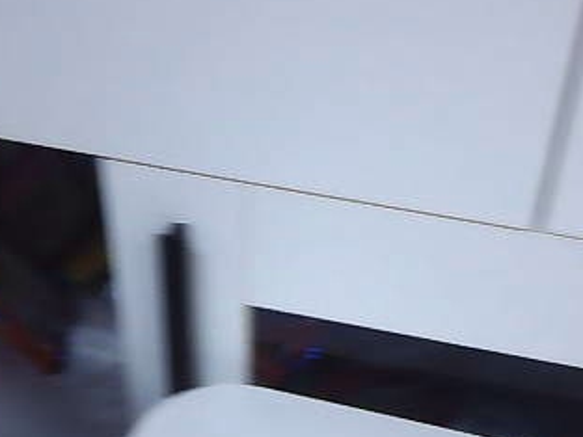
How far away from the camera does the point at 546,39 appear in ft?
1.036

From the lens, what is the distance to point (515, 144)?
34.1 centimetres

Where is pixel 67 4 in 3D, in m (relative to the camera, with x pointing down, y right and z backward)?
(-0.087, -0.091, -0.362)

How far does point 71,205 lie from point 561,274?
236mm

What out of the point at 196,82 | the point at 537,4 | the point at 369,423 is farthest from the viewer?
the point at 369,423

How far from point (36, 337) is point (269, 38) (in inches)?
8.61

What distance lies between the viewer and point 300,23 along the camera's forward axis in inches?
13.33

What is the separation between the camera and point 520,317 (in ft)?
1.263

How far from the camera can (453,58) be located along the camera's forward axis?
1.081ft

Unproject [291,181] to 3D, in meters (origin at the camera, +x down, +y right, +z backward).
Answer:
(-0.016, 0.000, -0.379)

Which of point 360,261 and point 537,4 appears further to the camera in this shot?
point 360,261

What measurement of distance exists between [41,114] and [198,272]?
0.335ft

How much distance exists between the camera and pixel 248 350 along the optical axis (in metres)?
0.440

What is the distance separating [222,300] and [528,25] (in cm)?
20.0

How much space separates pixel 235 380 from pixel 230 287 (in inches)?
2.43

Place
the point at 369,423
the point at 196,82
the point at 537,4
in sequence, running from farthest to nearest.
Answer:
the point at 369,423
the point at 196,82
the point at 537,4

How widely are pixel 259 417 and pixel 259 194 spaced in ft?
0.373

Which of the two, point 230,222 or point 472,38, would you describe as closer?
point 472,38

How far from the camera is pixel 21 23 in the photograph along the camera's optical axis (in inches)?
14.65

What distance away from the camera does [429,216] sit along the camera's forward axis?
0.369 metres

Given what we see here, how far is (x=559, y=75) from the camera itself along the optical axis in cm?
32.2

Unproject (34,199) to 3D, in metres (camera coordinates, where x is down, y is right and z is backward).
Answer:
(-0.009, -0.125, -0.423)
